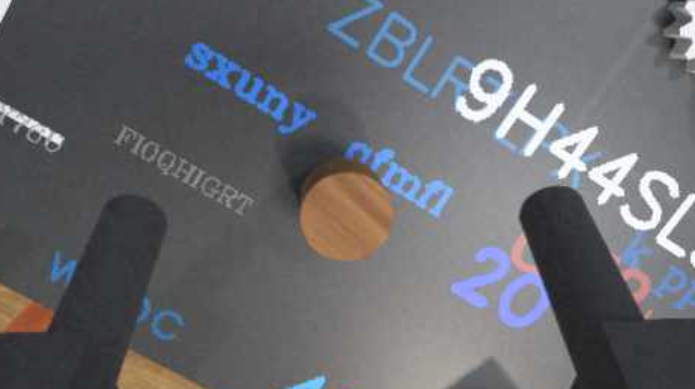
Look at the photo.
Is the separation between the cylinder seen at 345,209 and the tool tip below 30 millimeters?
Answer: no
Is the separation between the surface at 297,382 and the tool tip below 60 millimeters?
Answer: no
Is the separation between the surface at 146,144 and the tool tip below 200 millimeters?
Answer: yes
